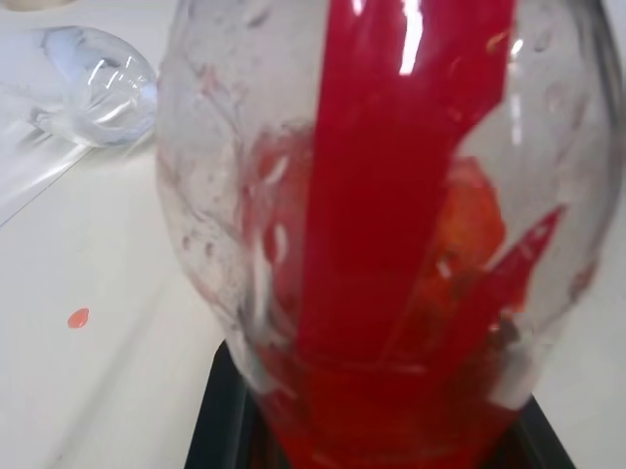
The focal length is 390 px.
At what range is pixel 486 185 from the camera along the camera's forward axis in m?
0.209

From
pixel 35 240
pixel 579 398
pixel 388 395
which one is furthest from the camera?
pixel 35 240

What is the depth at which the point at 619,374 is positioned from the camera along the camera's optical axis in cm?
14.1

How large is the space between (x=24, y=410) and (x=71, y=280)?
6.1 centimetres

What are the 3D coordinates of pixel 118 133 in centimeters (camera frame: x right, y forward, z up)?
(-12.0, 23.7, 6.4)

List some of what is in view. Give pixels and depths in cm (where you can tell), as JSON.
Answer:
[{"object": "red drink", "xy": [390, 194]}, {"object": "small red drop", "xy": [78, 317], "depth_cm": 16.9}]

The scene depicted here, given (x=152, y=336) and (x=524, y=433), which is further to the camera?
(x=152, y=336)

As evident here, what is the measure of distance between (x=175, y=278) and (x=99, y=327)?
0.123 ft

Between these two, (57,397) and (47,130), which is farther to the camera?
(47,130)

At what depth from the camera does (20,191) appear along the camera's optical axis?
0.236m

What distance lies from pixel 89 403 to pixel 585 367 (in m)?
0.187

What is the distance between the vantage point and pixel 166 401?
14.3cm

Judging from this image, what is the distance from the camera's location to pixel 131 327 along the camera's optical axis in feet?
0.539

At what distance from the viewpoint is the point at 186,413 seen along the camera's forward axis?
0.139 metres

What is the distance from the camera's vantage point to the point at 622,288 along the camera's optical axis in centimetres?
16.6

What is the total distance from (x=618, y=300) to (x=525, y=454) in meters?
0.137

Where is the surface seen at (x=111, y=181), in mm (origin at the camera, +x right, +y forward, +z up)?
(-124, 237, 34)

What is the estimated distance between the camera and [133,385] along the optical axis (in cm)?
14.7
